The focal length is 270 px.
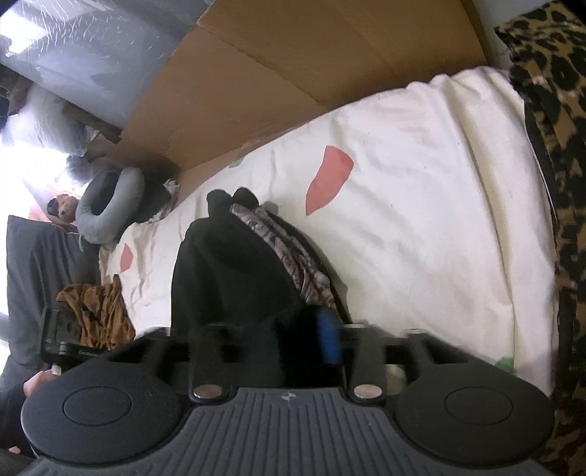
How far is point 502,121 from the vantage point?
0.475 ft

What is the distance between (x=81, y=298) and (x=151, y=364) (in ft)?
2.611

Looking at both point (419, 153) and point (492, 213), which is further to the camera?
point (419, 153)

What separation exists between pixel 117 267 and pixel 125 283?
0.236ft

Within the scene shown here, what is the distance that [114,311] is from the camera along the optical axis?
57.0 centimetres

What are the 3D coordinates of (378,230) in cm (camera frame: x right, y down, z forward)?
(7.0, -1.6, 20.9)

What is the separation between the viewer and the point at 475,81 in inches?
6.56

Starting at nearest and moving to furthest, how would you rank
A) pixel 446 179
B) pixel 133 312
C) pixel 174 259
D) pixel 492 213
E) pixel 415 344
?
pixel 415 344
pixel 492 213
pixel 446 179
pixel 174 259
pixel 133 312

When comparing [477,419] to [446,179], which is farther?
[446,179]

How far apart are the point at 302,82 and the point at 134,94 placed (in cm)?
39.5

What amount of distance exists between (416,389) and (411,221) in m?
0.159

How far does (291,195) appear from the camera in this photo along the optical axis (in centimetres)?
30.8

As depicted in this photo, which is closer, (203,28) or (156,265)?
(203,28)

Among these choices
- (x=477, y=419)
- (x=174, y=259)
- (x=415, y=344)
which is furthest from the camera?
(x=174, y=259)

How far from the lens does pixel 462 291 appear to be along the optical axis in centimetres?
14.8

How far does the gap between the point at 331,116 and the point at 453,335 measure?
275mm

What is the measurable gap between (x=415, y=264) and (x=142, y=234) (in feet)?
2.089

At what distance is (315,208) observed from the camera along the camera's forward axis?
26.9 cm

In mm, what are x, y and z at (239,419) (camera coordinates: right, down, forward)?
(-11, 36, 49)

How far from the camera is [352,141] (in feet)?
0.868

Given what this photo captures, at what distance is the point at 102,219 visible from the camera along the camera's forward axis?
63.2 centimetres

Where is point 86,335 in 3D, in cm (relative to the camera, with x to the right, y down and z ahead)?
(-56.6, 23.8, 57.4)

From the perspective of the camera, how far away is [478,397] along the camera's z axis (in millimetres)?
48
